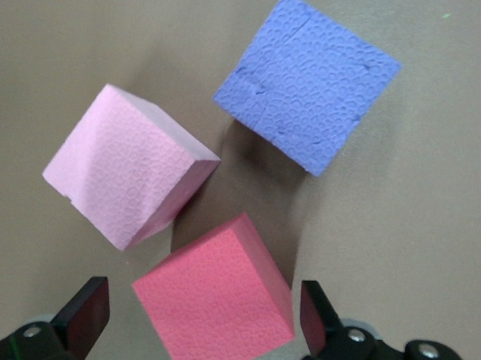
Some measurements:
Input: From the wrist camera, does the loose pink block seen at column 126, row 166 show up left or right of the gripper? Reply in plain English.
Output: The loose pink block seen at column 126, row 166 is positioned to the gripper's left.
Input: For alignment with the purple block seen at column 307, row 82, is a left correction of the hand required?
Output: no
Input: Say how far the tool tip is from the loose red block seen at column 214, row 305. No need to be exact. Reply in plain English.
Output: From the end effector fingertips to the loose red block seen at column 214, row 305 it is 1 cm.
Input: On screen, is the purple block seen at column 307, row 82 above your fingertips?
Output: Yes.
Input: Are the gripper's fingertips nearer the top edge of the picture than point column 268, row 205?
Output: No.
